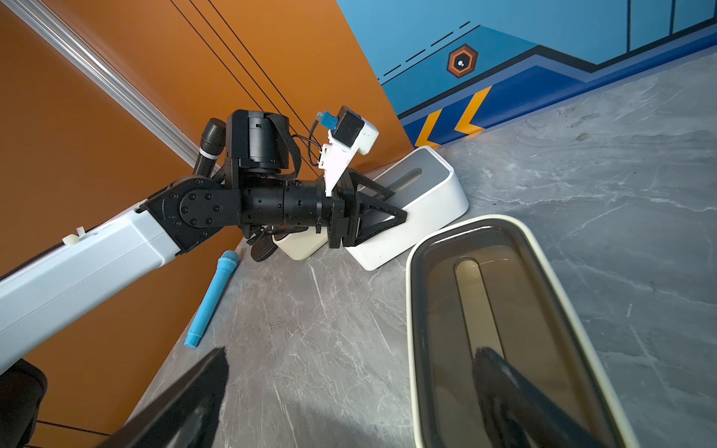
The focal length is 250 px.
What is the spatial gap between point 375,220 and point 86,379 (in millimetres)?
725

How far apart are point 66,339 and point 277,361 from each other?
1.690 ft

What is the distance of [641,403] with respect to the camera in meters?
0.17

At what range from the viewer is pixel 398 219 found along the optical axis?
334 mm

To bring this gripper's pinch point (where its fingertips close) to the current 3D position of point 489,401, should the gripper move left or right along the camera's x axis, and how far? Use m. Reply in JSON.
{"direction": "right", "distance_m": 0.048}

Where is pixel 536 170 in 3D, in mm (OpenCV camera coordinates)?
(250, -60, 337)

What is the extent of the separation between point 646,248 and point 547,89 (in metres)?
0.30

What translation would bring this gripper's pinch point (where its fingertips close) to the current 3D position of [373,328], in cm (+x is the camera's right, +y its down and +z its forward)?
(3.0, 8.5, 23.8)

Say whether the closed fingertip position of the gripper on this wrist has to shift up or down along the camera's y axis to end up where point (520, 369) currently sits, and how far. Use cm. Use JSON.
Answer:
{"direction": "down", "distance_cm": 4.5}

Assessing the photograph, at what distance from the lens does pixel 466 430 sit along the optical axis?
0.539 feet

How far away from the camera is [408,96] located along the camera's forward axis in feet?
1.57

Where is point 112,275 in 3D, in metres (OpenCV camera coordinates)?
(-0.233, 0.052, 0.245)

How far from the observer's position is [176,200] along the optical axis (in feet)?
0.88

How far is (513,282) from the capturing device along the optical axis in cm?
20.6

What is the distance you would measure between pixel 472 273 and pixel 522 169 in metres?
0.21

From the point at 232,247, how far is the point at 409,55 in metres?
0.74

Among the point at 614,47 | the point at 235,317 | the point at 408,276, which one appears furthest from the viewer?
the point at 235,317

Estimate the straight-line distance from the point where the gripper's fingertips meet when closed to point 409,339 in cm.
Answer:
14.4

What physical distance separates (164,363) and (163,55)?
0.68 metres

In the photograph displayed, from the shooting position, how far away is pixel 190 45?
532 mm

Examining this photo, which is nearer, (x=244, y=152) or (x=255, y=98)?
(x=244, y=152)

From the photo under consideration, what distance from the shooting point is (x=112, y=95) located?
0.67 m

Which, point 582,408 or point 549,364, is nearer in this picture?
point 582,408

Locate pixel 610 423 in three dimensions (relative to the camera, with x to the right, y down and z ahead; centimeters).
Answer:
(13.7, 10.1, 13.3)

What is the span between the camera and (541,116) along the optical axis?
39.3 centimetres

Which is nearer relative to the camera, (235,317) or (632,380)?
(632,380)

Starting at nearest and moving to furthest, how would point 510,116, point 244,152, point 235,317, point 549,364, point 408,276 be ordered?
point 549,364 → point 408,276 → point 244,152 → point 510,116 → point 235,317
